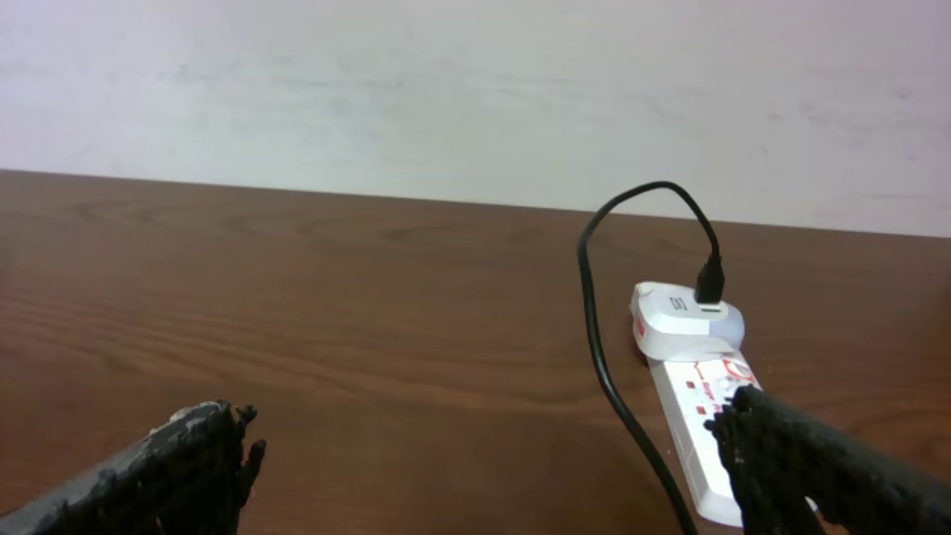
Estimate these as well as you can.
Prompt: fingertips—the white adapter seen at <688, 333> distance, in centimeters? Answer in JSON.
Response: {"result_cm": 26.5}

